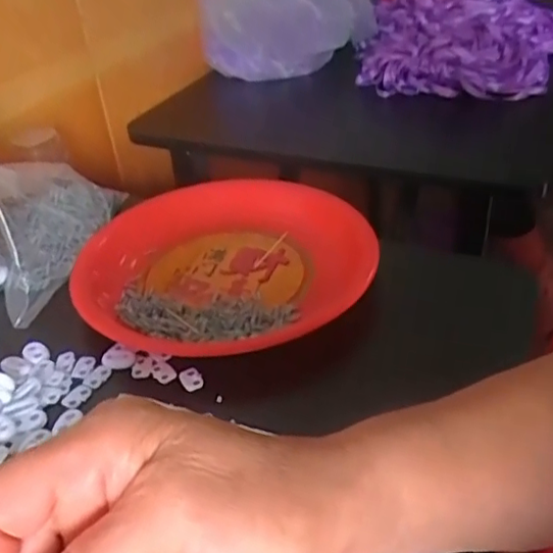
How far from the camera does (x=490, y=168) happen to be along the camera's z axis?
0.987m

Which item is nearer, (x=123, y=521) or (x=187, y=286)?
(x=123, y=521)

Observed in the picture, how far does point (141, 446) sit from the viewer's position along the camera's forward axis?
19.8 centimetres

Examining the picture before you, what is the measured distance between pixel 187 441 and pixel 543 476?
17.0 cm

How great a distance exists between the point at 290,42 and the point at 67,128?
0.330m

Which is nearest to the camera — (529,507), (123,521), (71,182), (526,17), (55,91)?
(123,521)

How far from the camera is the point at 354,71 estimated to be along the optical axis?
84.4cm

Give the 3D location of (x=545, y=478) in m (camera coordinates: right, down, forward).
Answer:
(0.119, 0.089, 0.280)

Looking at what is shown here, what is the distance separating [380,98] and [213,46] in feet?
0.761

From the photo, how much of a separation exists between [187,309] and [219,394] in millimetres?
84

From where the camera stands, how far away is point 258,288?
1.607 ft

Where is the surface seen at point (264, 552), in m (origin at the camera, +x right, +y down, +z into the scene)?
(-0.003, 0.084, 0.197)

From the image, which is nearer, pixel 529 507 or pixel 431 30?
pixel 529 507

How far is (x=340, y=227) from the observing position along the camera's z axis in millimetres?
510

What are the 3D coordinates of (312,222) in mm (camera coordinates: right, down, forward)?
(31, -46, 539)

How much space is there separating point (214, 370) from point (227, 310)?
6.5 cm

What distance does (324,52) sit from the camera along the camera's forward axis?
878 millimetres

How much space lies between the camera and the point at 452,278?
1.657 feet

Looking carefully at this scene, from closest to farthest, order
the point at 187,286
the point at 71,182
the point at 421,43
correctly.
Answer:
the point at 187,286
the point at 71,182
the point at 421,43

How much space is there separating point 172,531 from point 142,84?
35.53 inches

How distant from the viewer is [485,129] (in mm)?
868

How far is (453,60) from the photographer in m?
0.757

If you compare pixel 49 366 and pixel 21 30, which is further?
pixel 21 30
